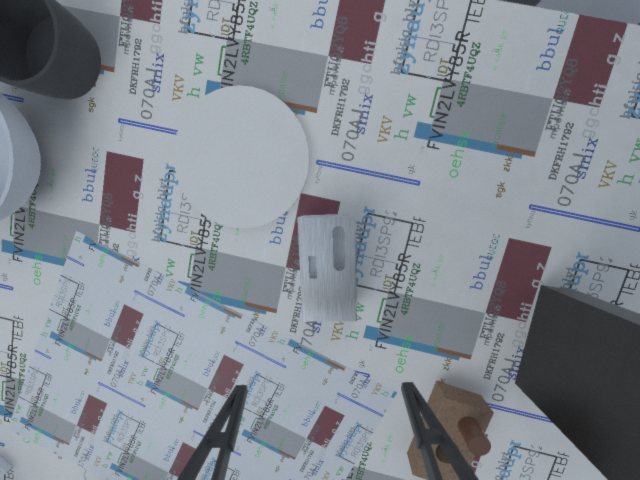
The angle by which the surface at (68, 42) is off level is 89 deg.
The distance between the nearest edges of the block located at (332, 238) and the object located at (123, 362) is 3.2 centimetres.
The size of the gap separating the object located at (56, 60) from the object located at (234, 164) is 7.3 centimetres.
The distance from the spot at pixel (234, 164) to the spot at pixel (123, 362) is 19.9 centimetres.
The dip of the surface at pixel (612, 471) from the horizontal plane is 90 deg.
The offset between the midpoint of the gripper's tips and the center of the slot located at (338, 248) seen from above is 5.6 centimetres.
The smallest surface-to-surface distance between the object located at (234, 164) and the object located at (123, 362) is 6.1 centimetres.
